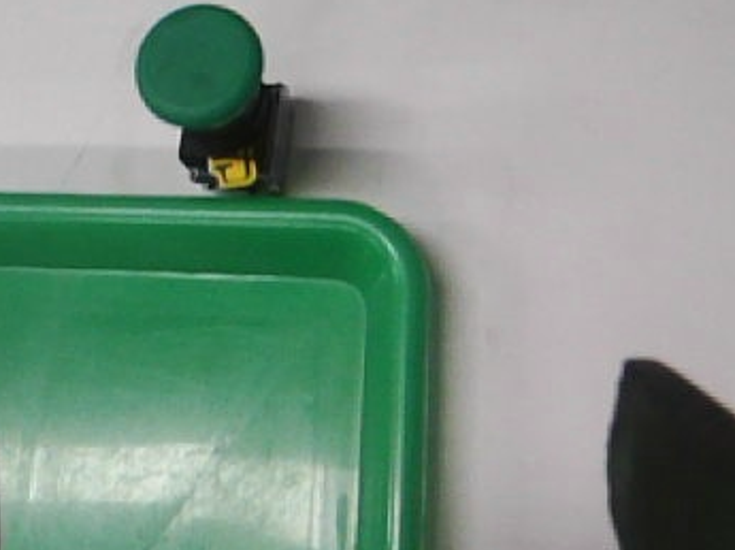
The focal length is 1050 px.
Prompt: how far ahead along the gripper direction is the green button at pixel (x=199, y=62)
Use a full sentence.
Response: The fingertips would draw level with the green button at pixel (x=199, y=62) after a forward move of 7.8 in.

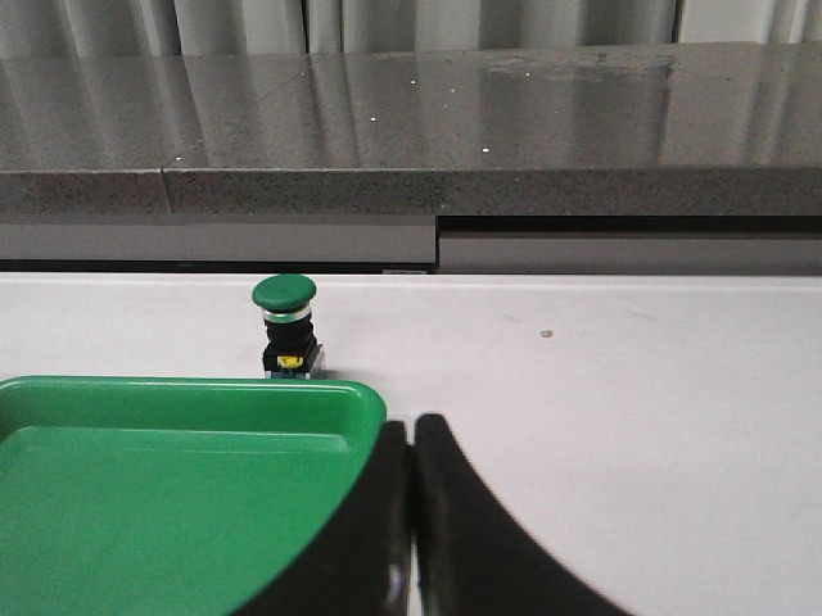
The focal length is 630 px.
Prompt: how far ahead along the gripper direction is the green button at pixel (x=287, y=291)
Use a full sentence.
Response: The fingertips would draw level with the green button at pixel (x=287, y=291) after a forward move of 10.0 in.

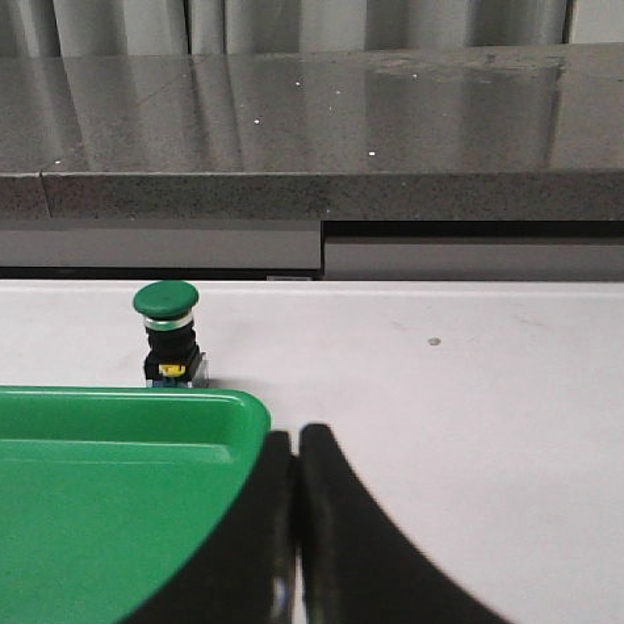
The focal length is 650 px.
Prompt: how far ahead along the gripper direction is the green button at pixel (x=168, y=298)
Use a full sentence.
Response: The fingertips would draw level with the green button at pixel (x=168, y=298) after a forward move of 10.0 in.

